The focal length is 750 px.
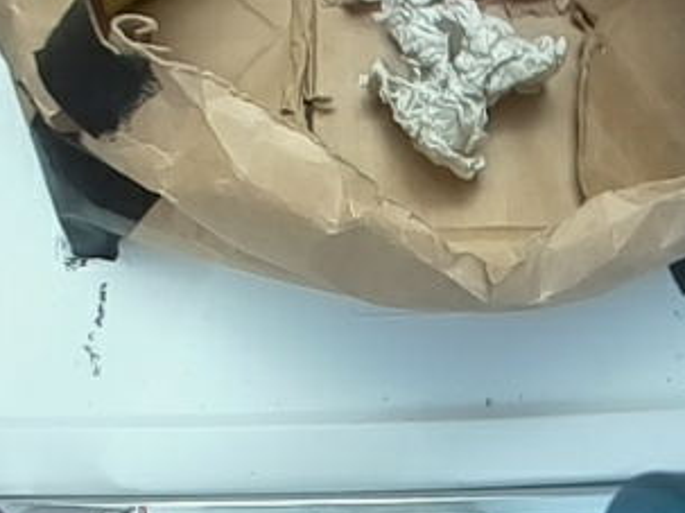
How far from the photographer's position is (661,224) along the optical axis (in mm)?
173

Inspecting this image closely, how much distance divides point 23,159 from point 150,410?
0.112 meters

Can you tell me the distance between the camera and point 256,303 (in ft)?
0.937

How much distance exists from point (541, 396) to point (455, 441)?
0.120 ft

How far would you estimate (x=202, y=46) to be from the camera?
0.295 metres

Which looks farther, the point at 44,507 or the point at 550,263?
the point at 44,507

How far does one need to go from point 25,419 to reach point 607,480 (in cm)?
22.3

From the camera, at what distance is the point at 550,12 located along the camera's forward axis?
0.299m

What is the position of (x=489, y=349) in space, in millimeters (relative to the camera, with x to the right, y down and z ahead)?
(56, 35, 286)

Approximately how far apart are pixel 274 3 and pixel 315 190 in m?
0.154

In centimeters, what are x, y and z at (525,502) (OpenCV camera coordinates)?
(6.9, 9.2, 28.0)

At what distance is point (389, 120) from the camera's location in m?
0.291

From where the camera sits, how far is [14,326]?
0.282 m

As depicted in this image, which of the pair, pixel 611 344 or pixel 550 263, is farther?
pixel 611 344

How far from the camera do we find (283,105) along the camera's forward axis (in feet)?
0.944

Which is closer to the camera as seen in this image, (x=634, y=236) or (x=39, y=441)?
(x=634, y=236)

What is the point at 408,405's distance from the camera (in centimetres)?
28.3

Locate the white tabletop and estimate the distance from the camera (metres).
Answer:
[392,387], 0.283 metres
